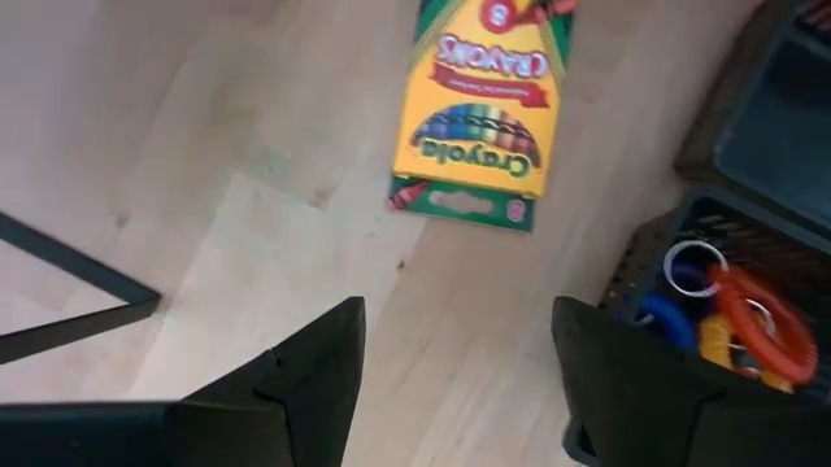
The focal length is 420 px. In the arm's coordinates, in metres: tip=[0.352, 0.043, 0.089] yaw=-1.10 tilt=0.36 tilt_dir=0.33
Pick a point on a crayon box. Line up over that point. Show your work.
Crayon box: at (479, 123)
Where the gripper would land: (430, 278)
Gap right in the picture ≈ 0.022 m
Gap up in the picture ≈ 0.071 m
Picture right, in the arm's axes = (cos(yaw), sin(yaw)) = (cos(-1.10), sin(-1.10)) = (0.454, -0.891)
Picture up, in the arm's axes = (-sin(yaw), cos(yaw)) = (0.891, 0.454)
Move = gap right × picture right + gap up × picture up = 0.022 × (0.454, -0.891) + 0.071 × (0.891, 0.454) = (0.073, 0.013) m
New position = tip + move = (0.352, 0.043) + (0.073, 0.013) = (0.425, 0.056) m
Distance to move = √(0.073² + 0.013²) = 0.074 m
Already lined up (within 0.02 m)? 0.074 ≥ 0.02, so no
